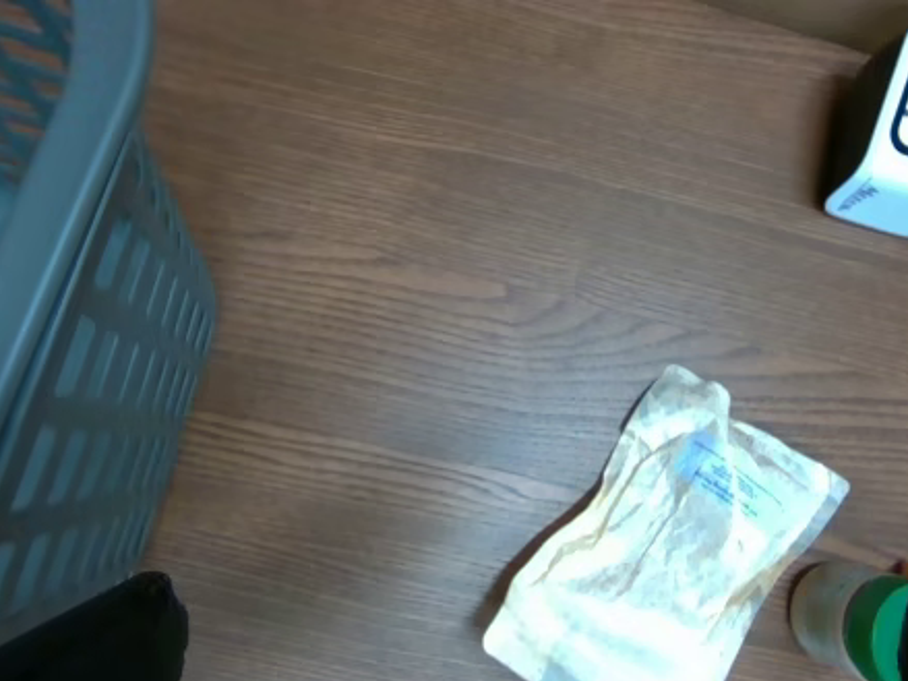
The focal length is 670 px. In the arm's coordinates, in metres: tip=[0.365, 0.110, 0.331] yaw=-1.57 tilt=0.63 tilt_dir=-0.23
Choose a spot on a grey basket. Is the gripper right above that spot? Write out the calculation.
Grey basket: at (34, 290)
Where the gripper would land: (419, 511)
Error right in the image ≈ -0.102 m
Error up in the image ≈ 0.061 m
Image right, in the arm's axes = (cos(yaw), sin(yaw)) = (cos(-1.57), sin(-1.57)) = (0.001, -1.000)
Image up, in the arm's axes = (-sin(yaw), cos(yaw)) = (1.000, 0.001)
Move = error right * image right + error up * image up = -0.102 * (0.001, -1.000) + 0.061 * (1.000, 0.001) = (0.061, 0.102) m
Goal = tip + move = (0.365, 0.110) + (0.061, 0.102) = (0.426, 0.212) m
Length of the move = sqrt(0.061^2 + 0.102^2) = 0.119 m
Lined up (within 0.02 m)? 0.119 >= 0.02, so no
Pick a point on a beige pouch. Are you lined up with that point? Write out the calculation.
Beige pouch: at (640, 590)
Where the gripper would land: (419, 511)
Error right in the image ≈ 0.136 m
Error up in the image ≈ -0.047 m
Image right, in the arm's axes = (cos(yaw), sin(yaw)) = (cos(-1.57), sin(-1.57)) = (0.001, -1.000)
Image up, in the arm's axes = (-sin(yaw), cos(yaw)) = (1.000, 0.001)
Move = error right * image right + error up * image up = 0.136 * (0.001, -1.000) + (-0.047) * (1.000, 0.001) = (-0.047, -0.136) m
Goal = tip + move = (0.365, 0.110) + (-0.047, -0.136) = (0.318, -0.026) m
Length of the move = sqrt((-0.047)^2 + (-0.136)^2) = 0.144 m
Lined up (within 0.02 m)? 0.144 >= 0.02, so no
